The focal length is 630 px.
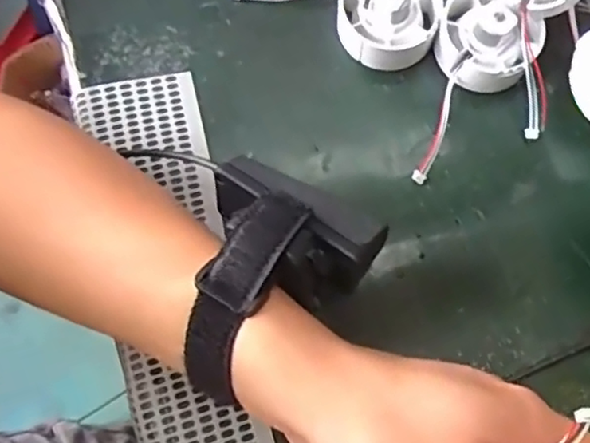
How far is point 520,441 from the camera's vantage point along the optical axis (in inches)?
8.29

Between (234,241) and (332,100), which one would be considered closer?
(234,241)

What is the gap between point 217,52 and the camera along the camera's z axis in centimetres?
34.6

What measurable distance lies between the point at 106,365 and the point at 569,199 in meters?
0.93

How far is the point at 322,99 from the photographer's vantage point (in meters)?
0.34

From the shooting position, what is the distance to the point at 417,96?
33.3 centimetres

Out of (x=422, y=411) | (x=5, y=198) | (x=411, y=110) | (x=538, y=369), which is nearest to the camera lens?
(x=422, y=411)

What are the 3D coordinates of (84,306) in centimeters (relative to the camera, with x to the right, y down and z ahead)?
(-8.4, 3.4, 26.2)

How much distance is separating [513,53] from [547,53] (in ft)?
0.07

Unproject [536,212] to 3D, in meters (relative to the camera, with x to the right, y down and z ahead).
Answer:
(0.122, -0.004, 0.307)

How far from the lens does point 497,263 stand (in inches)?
11.87

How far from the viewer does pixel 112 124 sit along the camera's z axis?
346 millimetres

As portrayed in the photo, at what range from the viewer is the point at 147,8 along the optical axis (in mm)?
357

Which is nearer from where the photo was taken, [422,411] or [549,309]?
[422,411]

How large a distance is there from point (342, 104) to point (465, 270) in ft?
0.36

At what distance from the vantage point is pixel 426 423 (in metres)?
0.21

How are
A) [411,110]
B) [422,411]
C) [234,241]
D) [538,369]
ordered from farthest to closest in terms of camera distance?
[411,110]
[538,369]
[234,241]
[422,411]

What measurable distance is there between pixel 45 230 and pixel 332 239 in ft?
0.36

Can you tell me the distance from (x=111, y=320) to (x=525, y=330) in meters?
0.19

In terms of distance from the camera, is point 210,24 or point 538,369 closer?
point 538,369

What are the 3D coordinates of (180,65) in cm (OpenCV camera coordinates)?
(-6.1, -8.4, 34.5)

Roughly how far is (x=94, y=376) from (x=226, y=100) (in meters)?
0.86

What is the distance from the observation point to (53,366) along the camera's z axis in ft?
3.58
